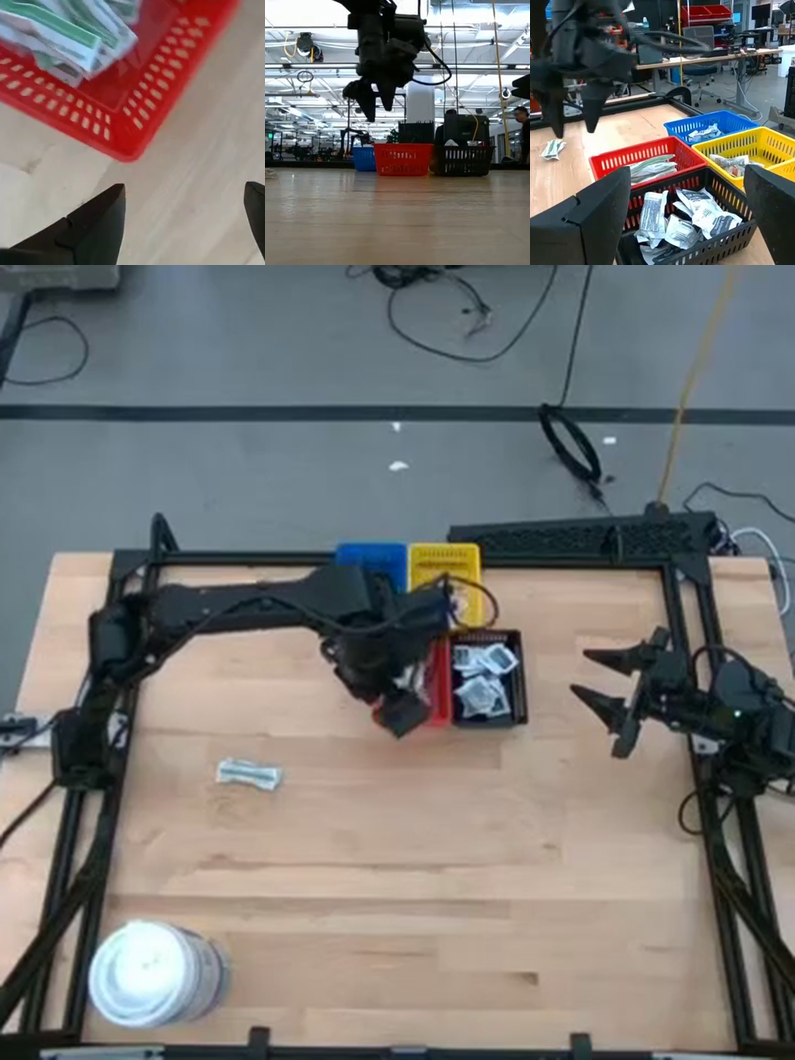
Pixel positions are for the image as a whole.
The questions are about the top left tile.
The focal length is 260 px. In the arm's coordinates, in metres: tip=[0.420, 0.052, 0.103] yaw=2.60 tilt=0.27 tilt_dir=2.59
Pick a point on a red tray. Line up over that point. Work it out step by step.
Red tray: at (140, 95)
Going straight down, the gripper lands at: (138, 127)
Gap right in the image ~ -0.002 m
Gap up in the image ~ 0.028 m
Image right, in the arm's axes = (cos(yaw), sin(yaw)) = (cos(2.60), sin(2.60)) = (-0.857, 0.516)
Image up, in the arm's axes = (-sin(yaw), cos(yaw)) = (-0.516, -0.857)
Move = gap right * image right + gap up * image up = -0.002 * (-0.857, 0.516) + 0.028 * (-0.516, -0.857) = (-0.013, -0.025) m
Goal = tip + move = (0.420, 0.052) + (-0.013, -0.025) = (0.407, 0.027) m
Distance to move = sqrt((-0.013)**2 + (-0.025)**2) = 0.028 m
Lined up before the move (within 0.02 m)? 0.028 >= 0.02, so no
